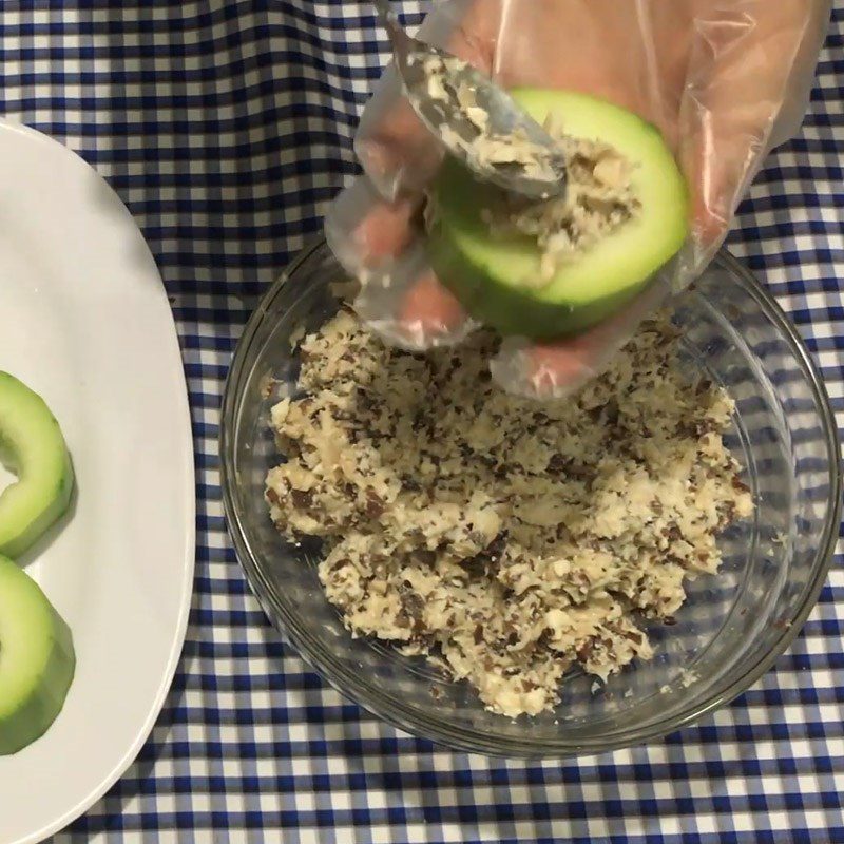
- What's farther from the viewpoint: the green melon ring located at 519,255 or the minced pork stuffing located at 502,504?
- the minced pork stuffing
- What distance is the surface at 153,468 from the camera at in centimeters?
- roughly 50.2 centimeters
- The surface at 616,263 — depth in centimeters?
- roughly 39.7 centimeters
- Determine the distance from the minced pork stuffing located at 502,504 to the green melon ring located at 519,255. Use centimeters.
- roughly 9.9 centimeters
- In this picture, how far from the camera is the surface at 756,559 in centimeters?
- roughly 49.3 centimeters
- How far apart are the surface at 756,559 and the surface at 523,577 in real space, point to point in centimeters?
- roughly 8.4 centimeters
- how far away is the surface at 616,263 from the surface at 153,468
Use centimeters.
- roughly 18.5 centimeters
